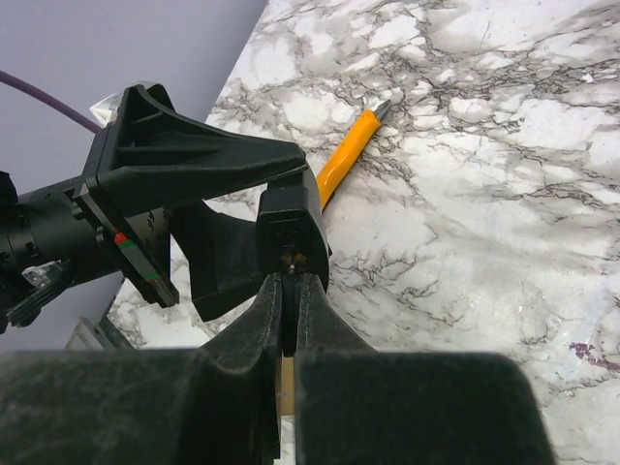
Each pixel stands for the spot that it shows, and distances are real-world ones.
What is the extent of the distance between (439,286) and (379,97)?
207 millimetres

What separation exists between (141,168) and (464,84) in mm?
295

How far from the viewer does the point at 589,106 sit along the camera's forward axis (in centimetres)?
27.0

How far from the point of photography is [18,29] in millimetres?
428

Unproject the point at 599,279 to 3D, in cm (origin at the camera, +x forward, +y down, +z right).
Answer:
(23.2, 2.7, 17.7)

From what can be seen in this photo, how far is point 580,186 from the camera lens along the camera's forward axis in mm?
255

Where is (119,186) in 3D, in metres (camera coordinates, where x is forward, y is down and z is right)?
(0.148, -0.019, -0.076)

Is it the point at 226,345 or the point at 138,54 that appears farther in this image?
the point at 138,54

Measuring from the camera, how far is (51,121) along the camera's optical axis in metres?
0.472

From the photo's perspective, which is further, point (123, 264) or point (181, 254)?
point (181, 254)

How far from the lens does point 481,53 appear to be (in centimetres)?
33.6

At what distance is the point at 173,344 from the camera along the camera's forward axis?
17.15 inches

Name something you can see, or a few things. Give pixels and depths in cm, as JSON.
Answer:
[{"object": "key", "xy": [289, 315], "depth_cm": 10.5}]

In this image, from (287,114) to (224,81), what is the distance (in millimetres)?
226

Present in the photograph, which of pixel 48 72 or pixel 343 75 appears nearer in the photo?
pixel 343 75

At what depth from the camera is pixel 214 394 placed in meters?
0.037

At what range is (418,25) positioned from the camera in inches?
15.34

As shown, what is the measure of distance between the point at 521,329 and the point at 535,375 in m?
0.028
